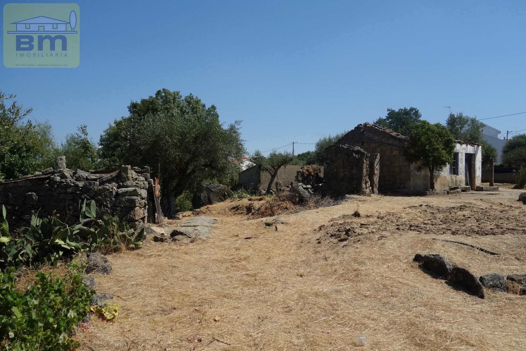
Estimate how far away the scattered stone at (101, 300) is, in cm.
397.7
